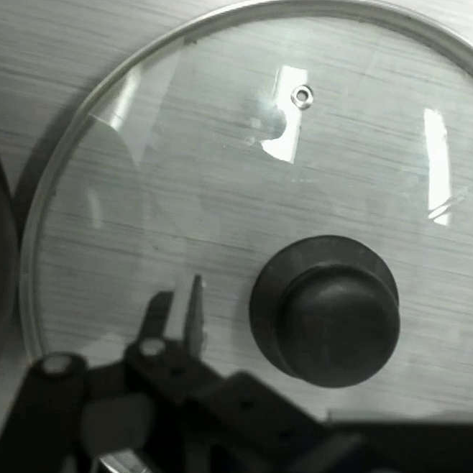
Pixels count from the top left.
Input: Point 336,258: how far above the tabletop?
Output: 3.5 cm.
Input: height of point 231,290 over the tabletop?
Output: 0.0 cm.
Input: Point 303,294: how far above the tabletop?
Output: 4.5 cm.
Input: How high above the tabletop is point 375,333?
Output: 5.2 cm.
